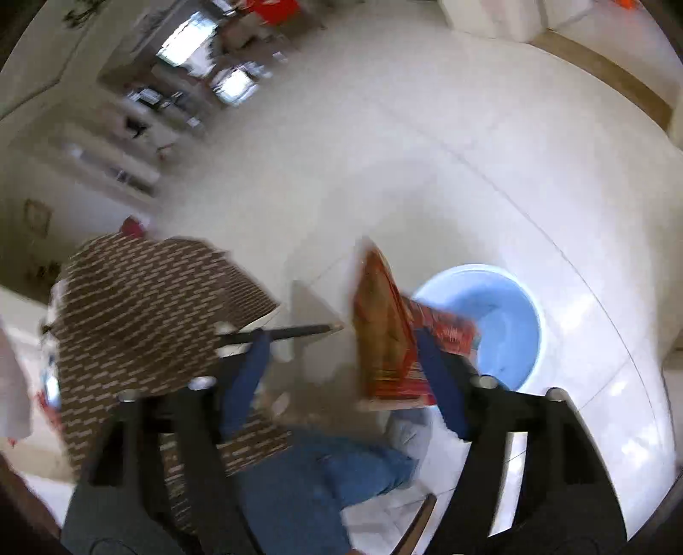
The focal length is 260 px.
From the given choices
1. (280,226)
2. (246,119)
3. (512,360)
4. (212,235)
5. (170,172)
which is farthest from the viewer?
(170,172)

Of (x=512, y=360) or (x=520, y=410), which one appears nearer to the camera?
(x=520, y=410)

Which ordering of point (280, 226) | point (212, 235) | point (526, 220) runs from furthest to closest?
point (212, 235) → point (280, 226) → point (526, 220)

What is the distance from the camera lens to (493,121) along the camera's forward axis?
0.745 m

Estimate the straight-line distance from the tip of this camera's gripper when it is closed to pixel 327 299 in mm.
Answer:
785

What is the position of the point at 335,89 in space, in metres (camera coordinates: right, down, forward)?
(-0.040, -1.044, 1.304)

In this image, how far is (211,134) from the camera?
7.540 feet

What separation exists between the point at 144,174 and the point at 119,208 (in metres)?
1.140

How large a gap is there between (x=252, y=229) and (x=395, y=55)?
4.241 ft

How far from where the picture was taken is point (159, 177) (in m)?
3.165

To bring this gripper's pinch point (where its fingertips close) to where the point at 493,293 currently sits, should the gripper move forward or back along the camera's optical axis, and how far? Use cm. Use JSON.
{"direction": "forward", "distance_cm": 35.1}

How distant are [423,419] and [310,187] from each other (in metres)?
0.993

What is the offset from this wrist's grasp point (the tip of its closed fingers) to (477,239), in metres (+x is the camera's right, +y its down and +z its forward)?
(0.389, -0.116, 0.563)

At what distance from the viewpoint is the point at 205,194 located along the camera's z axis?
1.792 metres

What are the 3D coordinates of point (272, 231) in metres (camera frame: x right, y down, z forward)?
(-0.324, -0.162, 1.179)

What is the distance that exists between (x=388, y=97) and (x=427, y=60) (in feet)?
1.138

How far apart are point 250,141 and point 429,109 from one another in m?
1.270

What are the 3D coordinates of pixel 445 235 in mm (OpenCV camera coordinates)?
(310, -94, 747)

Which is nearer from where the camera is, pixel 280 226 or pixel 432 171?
pixel 432 171

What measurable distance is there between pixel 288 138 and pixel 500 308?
1367 mm

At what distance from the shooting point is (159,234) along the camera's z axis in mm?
2248

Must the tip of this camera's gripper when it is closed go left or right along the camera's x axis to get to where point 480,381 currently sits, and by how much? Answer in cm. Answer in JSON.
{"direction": "right", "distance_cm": 4.8}

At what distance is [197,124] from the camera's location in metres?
2.886

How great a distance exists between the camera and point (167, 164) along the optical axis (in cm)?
312.2

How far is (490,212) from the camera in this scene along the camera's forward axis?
687mm

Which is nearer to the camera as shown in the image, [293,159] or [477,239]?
[477,239]

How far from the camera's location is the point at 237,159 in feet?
5.462
